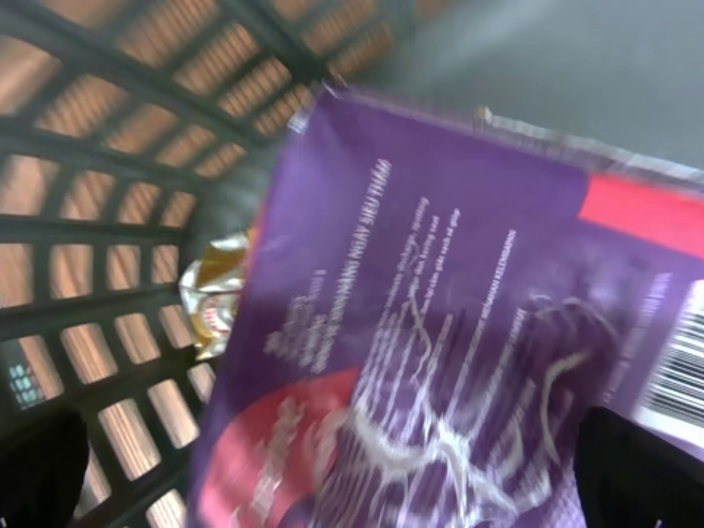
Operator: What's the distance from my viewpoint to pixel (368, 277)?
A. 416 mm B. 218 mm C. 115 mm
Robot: C.
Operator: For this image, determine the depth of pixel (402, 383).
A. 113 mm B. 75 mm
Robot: A.
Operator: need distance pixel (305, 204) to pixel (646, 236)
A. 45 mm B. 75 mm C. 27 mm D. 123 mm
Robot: B.
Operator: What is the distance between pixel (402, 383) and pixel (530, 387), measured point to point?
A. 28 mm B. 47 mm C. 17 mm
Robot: A.
